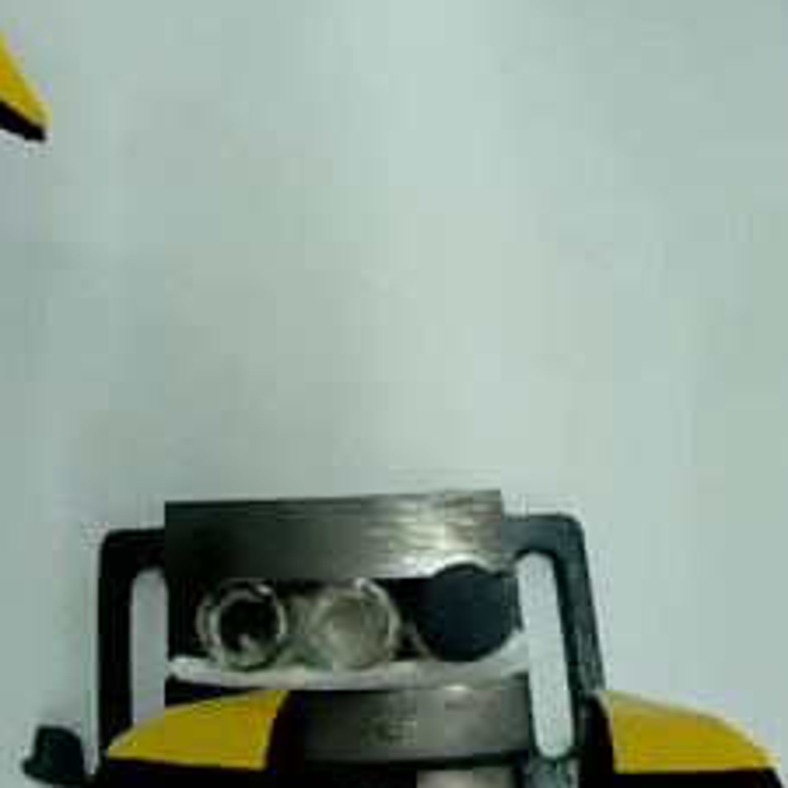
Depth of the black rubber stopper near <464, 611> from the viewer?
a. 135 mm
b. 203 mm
a
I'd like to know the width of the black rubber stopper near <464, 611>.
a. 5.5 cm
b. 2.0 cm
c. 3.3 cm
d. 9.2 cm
b
